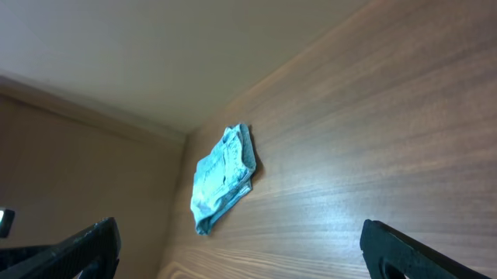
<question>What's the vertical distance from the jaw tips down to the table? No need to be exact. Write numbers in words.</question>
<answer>Thirty-three centimetres</answer>
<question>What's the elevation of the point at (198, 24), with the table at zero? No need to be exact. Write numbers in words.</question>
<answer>Twenty-six centimetres</answer>
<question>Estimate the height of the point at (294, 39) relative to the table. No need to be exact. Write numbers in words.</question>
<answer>Five centimetres</answer>
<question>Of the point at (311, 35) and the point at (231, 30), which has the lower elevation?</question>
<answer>The point at (311, 35)</answer>
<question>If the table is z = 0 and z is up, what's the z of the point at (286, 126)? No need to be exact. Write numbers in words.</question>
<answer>Zero centimetres</answer>
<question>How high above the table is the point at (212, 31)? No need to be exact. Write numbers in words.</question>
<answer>Twenty-two centimetres</answer>
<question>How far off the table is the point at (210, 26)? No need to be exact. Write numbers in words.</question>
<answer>Twenty-three centimetres</answer>
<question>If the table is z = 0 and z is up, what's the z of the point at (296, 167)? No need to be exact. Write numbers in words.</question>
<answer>Zero centimetres</answer>
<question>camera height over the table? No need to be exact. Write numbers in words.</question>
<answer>Thirty-nine centimetres</answer>
